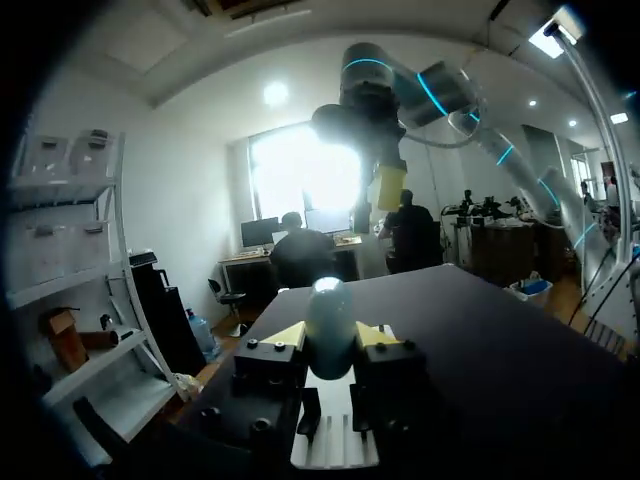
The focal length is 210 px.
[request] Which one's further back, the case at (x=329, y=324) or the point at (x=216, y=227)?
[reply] point at (x=216, y=227)
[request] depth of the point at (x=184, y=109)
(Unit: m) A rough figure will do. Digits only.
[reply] 1.6
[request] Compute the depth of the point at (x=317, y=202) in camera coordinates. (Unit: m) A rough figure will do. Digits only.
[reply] 2.8
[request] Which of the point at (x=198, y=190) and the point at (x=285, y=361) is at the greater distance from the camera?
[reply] point at (x=198, y=190)
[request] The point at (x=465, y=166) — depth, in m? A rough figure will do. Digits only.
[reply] 2.2
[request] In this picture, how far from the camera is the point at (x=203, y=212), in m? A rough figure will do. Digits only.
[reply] 2.2
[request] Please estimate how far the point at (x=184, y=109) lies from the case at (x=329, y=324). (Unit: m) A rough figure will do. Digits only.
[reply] 2.7
